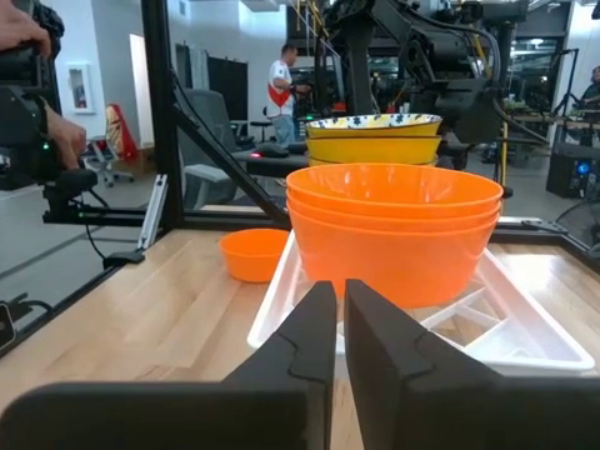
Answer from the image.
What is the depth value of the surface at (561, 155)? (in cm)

449.1 cm or so.

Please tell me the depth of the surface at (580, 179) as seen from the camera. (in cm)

Looks like 434.6 cm.

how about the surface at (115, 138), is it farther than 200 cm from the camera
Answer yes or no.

Yes

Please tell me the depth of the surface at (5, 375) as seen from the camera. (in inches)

I'd say 14.7 in.

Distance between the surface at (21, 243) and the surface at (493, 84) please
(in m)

Approximately 3.649 m.

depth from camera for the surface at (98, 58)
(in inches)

192.7 in from the camera.

